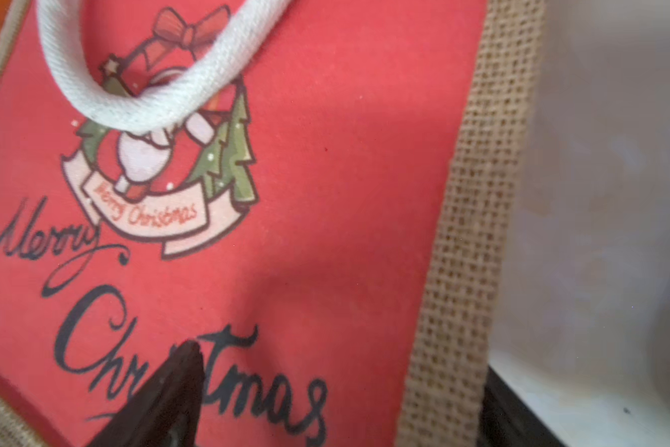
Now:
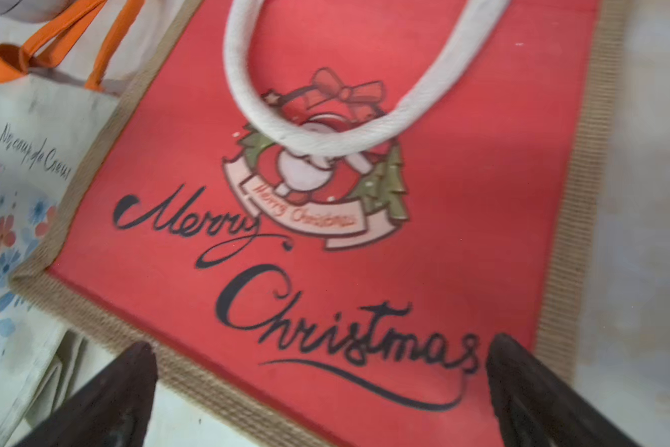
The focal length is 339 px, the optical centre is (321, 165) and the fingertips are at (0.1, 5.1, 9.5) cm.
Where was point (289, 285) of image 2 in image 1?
[125, 311]
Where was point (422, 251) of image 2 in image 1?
[270, 246]
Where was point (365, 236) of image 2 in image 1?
[206, 232]
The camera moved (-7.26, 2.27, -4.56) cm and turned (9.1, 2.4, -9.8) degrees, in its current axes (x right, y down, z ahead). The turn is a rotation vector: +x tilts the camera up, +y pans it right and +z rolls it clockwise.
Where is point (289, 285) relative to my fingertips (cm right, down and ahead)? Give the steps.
In image 1: (125, 311)
Lens distortion: small
With the camera's turn undone = (125, 311) rotated by (-9.1, -2.4, 9.8) degrees = (59, 343)
Disparity in x = 59 - 289 = -230 px
Pixels from centre = 59 - 321 = -262 px
Depth = (focal length * move right - pixels from centre * move ahead) / disparity = (339 * (-7.26) - (-262) * (-4.56)) / (-230) = (-2461.14 - 1194.72) / (-230) = -3655.86 / (-230) = 15.9 cm
Right of the camera: about -1.5 cm
Down from the camera: about 5.3 cm
Offset = (right, down, depth) - fingertips = (-1.5, 5.3, 15.9) - (0.1, 5.1, 9.5) = (-1.6, 0.2, 6.4) cm
Between the fingers? no
